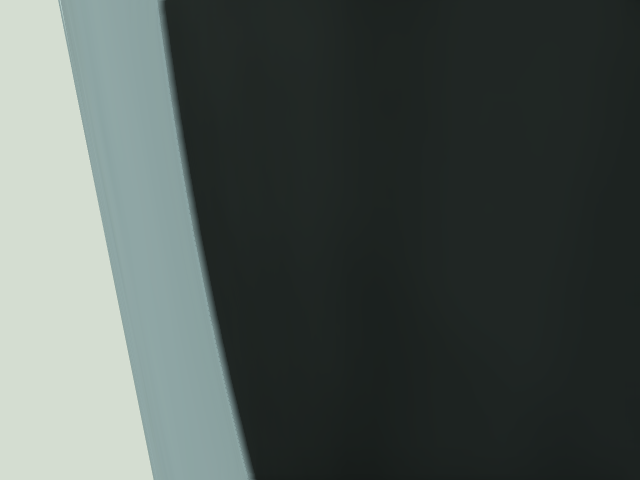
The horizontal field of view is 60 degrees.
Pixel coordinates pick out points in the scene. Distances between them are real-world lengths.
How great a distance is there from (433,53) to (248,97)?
0.694ft

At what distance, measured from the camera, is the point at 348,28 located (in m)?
0.218

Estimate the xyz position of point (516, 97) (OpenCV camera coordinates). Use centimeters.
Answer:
(5.0, -3.6, 14.1)

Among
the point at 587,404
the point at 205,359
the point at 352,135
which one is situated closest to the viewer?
the point at 205,359

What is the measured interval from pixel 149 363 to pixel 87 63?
0.057 metres

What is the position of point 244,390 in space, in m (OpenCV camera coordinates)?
(-0.077, 0.154, 0.564)

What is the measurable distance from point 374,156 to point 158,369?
0.166m

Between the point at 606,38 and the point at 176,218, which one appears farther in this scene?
the point at 606,38

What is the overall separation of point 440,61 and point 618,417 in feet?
0.355

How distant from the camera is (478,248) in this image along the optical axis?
0.547 ft

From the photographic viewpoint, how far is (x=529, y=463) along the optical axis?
0.535ft

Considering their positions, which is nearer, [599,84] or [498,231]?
[599,84]

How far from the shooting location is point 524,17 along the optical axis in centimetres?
13.4

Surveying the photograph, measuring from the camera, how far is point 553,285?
14.1cm

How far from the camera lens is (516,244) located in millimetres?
151

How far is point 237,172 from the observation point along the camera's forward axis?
1.395 ft

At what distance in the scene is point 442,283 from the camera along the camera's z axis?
18.9 centimetres

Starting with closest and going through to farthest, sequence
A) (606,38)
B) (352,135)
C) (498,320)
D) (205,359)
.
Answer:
(205,359) < (606,38) < (498,320) < (352,135)

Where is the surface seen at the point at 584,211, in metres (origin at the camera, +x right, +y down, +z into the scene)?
(0.061, -0.007, 0.128)

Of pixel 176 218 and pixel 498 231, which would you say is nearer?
pixel 176 218

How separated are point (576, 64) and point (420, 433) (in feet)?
0.510

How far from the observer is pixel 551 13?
0.126 m

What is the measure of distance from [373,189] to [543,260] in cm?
9.1
